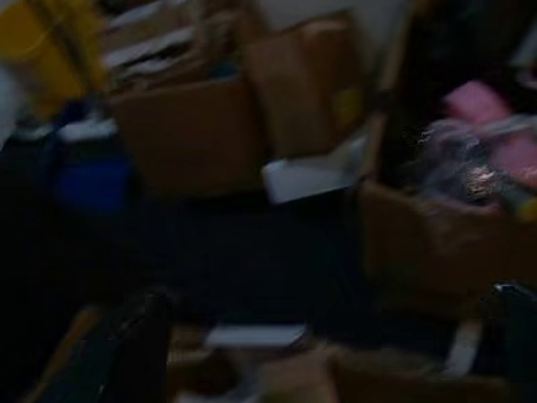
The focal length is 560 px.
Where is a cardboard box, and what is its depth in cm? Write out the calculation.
Pixel: (305, 71)
Endpoints: (296, 26), (327, 152)
Span in pixels = √((327 − 296)² + (152 − 26)²) = 130 px
Physical span ≈ 21.9 cm
Depth = focal length × physical span / span in pixels = 560 × 21.9 / 130 = 94.3 cm
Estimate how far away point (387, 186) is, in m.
0.70
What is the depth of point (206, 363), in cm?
35.0
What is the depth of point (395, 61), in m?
0.78
